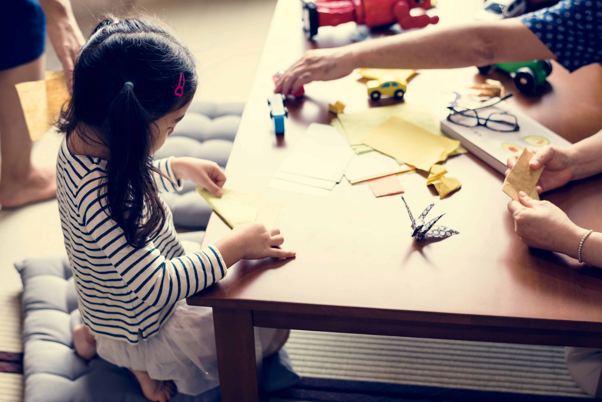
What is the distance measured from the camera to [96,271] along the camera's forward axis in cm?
83

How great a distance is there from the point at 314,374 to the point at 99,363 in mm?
544

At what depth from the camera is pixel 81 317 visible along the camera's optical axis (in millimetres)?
1088

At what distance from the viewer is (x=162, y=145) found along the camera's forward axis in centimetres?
82

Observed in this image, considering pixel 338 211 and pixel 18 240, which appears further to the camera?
pixel 18 240

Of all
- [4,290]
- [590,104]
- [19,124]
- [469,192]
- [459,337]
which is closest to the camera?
[459,337]

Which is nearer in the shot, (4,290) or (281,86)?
(281,86)

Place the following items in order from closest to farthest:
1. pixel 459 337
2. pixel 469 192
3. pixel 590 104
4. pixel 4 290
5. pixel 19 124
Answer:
pixel 459 337 < pixel 469 192 < pixel 590 104 < pixel 4 290 < pixel 19 124

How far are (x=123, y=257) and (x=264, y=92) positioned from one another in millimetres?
606

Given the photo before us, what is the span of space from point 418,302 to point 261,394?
0.56m

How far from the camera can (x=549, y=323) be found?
67 centimetres

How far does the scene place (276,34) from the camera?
4.58 feet

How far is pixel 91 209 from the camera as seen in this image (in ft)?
2.40

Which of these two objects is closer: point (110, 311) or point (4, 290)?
point (110, 311)

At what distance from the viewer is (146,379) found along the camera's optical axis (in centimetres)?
96

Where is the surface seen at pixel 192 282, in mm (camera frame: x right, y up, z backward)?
(-172, -130, -717)

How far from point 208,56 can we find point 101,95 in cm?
215

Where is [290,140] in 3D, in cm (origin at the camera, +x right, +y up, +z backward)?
(-2, 14, -103)

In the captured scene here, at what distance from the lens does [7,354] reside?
48.6 inches

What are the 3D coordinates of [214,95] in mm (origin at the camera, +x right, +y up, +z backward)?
(-456, 558, -2377)

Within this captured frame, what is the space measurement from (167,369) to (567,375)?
1034mm

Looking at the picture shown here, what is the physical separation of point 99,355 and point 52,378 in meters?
0.11

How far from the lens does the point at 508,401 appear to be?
3.79ft
